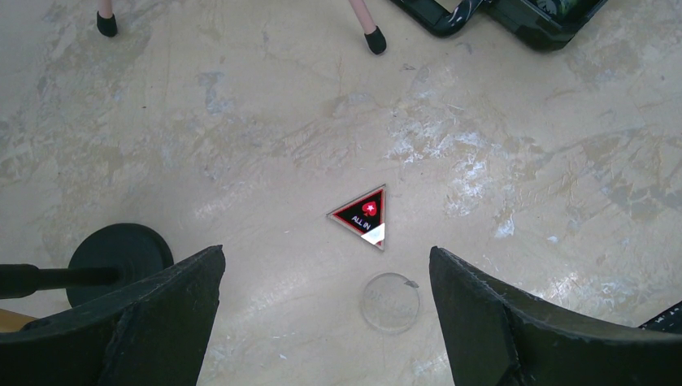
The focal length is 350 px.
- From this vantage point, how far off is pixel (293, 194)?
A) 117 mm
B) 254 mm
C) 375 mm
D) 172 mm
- C
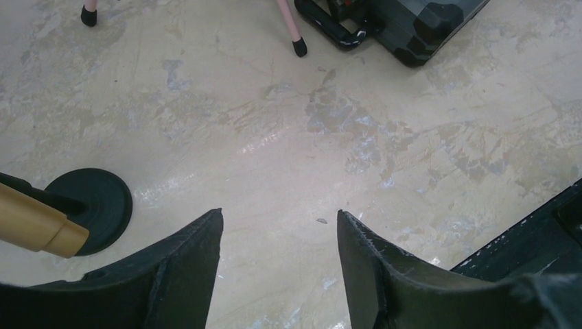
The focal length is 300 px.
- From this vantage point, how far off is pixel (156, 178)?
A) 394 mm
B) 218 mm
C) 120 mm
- A
